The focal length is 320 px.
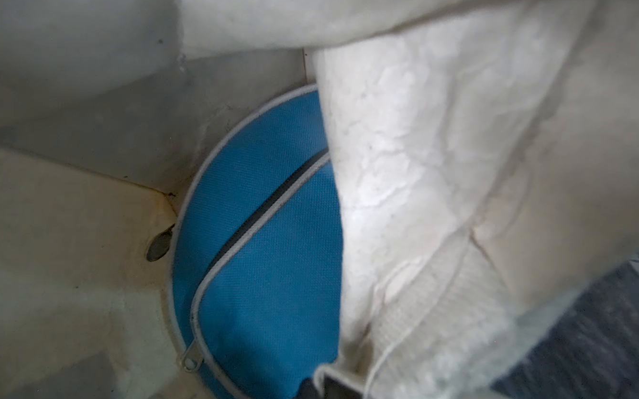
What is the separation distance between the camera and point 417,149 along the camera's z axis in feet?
0.256

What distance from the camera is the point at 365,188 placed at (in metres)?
0.087

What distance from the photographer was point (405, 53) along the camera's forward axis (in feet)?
0.238

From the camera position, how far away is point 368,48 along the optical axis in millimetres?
78

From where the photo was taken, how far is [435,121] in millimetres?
74

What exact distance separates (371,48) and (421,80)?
15 mm

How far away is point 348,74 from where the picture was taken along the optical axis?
0.083m

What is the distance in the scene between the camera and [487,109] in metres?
0.069

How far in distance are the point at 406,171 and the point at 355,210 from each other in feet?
0.057

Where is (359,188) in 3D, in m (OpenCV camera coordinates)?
(0.011, -0.003, 0.088)

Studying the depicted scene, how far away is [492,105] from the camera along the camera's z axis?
0.068 m

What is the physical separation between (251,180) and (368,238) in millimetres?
105

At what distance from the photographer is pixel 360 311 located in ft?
0.318

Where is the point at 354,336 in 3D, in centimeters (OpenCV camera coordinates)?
(1.1, 4.0, 9.8)

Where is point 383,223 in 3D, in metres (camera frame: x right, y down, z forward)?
(0.018, 0.006, 0.088)
